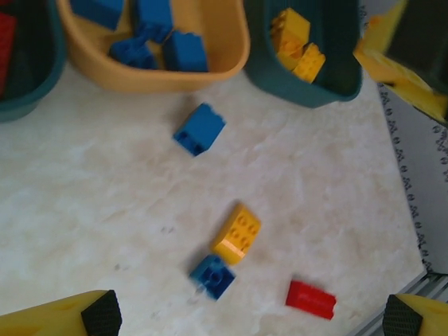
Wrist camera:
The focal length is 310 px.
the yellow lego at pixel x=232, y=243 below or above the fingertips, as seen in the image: above
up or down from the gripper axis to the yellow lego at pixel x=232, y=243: down
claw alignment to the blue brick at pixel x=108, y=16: 12.9 cm to the left, 9.3 cm up
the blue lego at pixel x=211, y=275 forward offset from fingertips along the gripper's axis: 16.8 cm
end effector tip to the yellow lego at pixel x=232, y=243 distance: 23.1 cm
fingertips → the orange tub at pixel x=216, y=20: 32.4 cm
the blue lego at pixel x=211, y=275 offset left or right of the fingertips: 3.9 cm to the left
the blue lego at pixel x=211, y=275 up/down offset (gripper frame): 13.1 cm down
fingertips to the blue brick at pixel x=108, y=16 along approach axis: 24.8 cm
